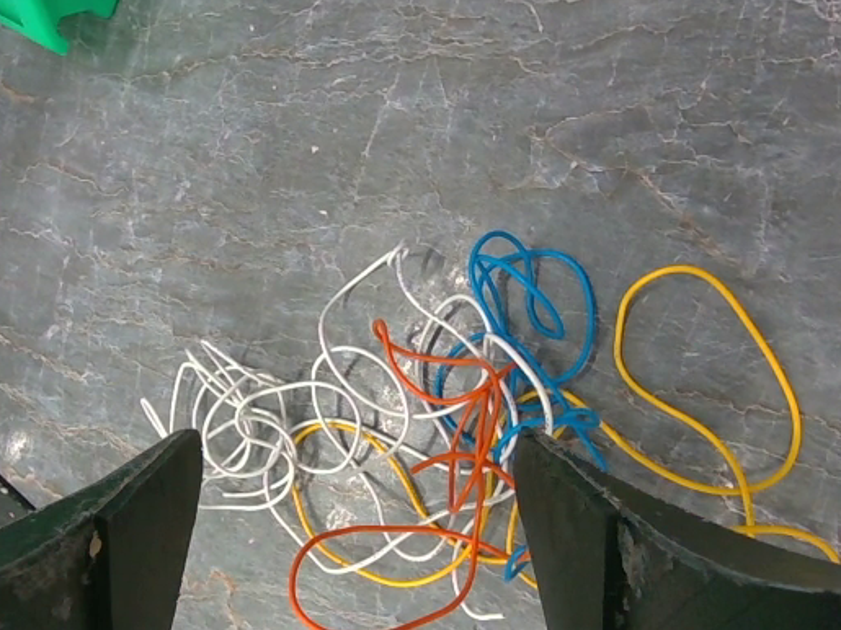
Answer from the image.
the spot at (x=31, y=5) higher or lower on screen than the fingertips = higher
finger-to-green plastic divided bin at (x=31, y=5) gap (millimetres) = 240
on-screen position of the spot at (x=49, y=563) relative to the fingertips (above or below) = below
